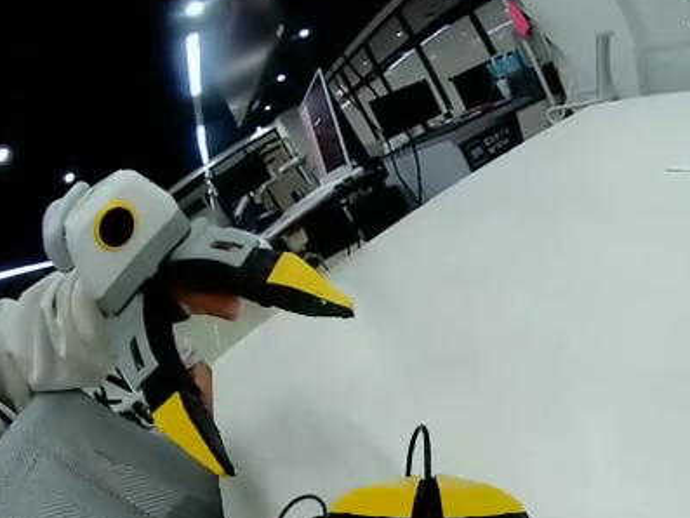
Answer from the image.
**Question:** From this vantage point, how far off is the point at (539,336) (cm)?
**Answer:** 22 cm

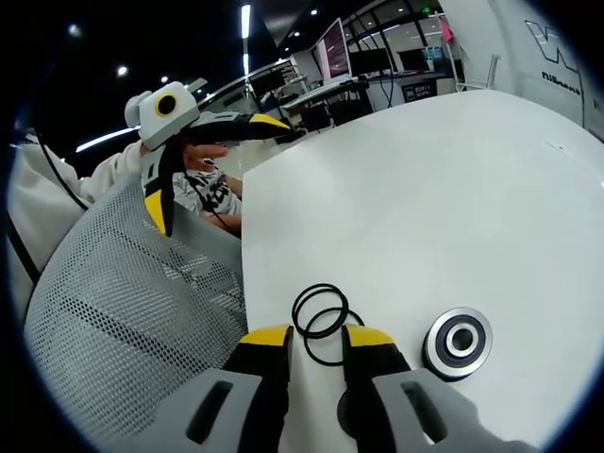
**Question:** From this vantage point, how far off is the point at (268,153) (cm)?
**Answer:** 349 cm

